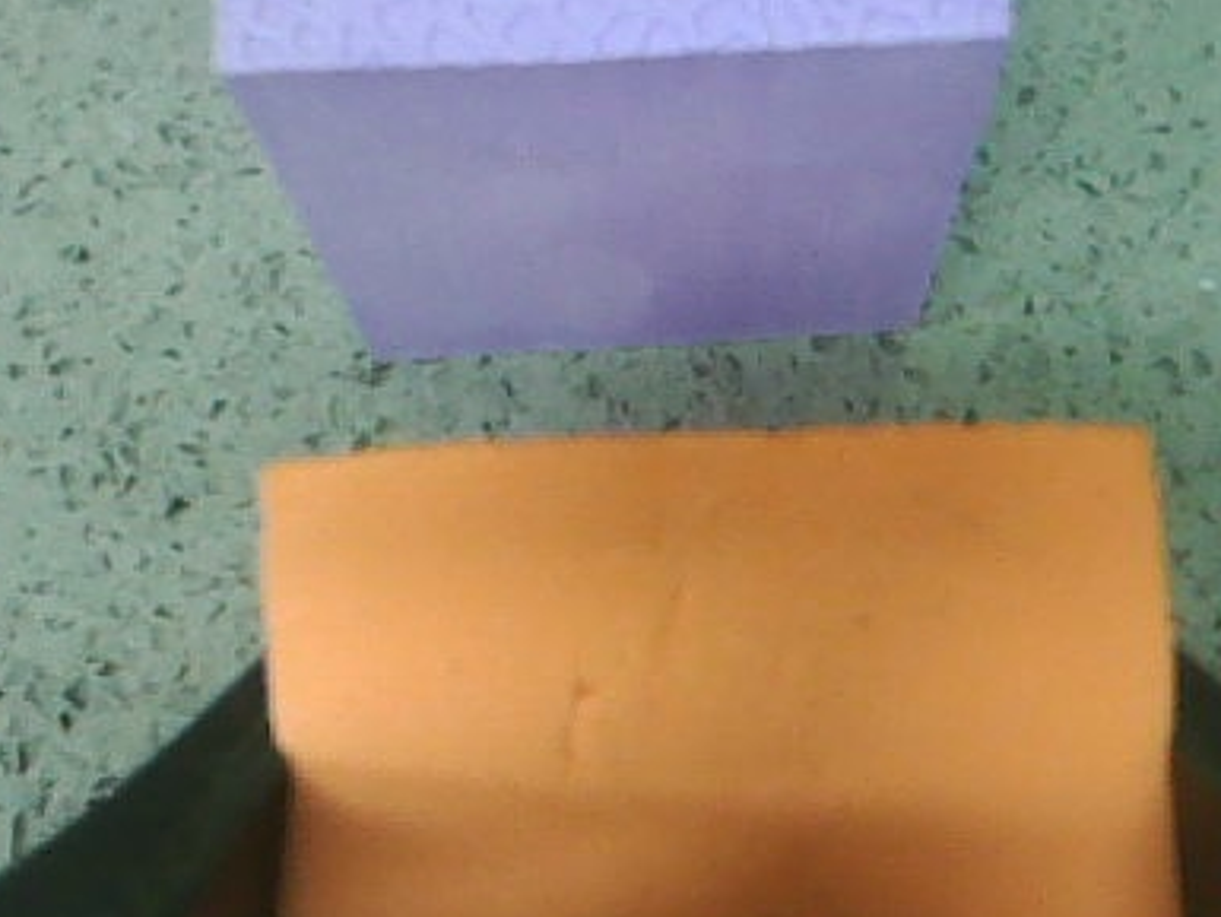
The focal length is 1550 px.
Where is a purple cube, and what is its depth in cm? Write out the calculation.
Position in the image: (613, 20)
Opposite edges: (220, 20), (1010, 20)
Span in the image = 1010 − 220 = 790 px
Actual span ≈ 5.9 cm
Depth = focal length × actual span / span in the image = 1550 × 5.9 / 790 = 11.6 cm
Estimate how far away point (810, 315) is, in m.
0.16
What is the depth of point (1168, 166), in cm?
17.9
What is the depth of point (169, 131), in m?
0.18
